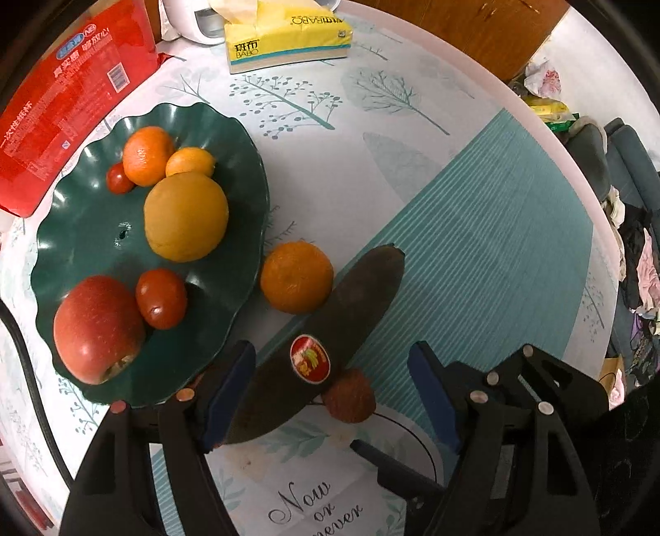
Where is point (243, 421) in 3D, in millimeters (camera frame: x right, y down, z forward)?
(-41, 69, 105)

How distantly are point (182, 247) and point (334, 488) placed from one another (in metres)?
0.184

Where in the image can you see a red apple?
(96, 327)

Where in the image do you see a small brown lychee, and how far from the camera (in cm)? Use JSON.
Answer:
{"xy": [349, 396], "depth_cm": 12.4}

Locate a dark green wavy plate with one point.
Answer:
(95, 230)

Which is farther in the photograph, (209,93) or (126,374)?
(209,93)

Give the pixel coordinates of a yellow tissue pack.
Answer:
[288,35]

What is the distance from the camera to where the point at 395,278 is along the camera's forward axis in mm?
128

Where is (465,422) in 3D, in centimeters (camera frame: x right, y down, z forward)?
(4.3, 4.5, 6.2)

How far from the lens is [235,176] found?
15.1cm

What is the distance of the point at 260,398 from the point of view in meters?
0.111

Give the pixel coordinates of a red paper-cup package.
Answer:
[62,95]

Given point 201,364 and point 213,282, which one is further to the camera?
point 213,282

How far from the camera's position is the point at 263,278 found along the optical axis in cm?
13.0

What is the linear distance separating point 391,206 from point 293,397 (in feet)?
0.468

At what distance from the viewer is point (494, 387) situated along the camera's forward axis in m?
0.101

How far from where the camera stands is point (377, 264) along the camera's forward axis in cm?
12.5

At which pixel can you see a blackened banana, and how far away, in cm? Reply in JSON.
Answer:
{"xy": [322, 351], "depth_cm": 12.0}

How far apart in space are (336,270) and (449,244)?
90mm

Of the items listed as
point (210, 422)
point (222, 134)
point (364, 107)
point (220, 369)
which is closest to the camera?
point (210, 422)

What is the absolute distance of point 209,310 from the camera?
0.447 ft

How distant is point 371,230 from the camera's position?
17.1 centimetres

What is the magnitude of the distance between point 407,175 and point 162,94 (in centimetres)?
28.0
